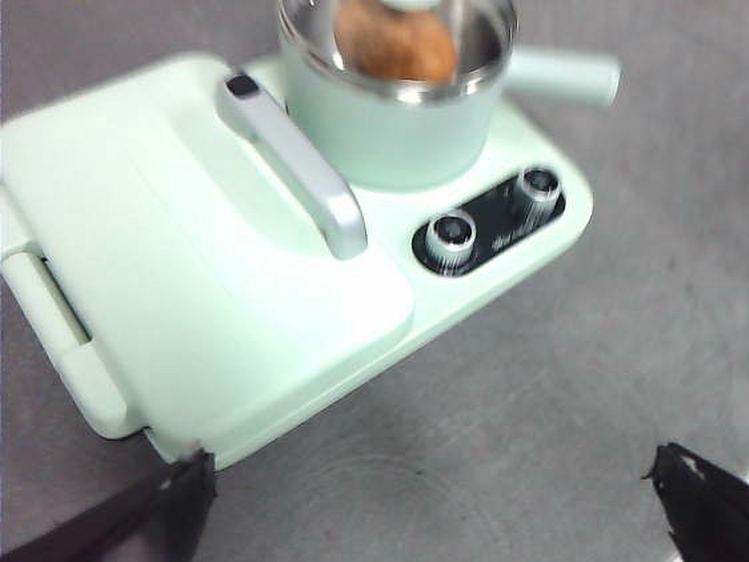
Distance from the fingertips to the orange-brown potato located at 396,47: three hundred thirty-six millimetres.
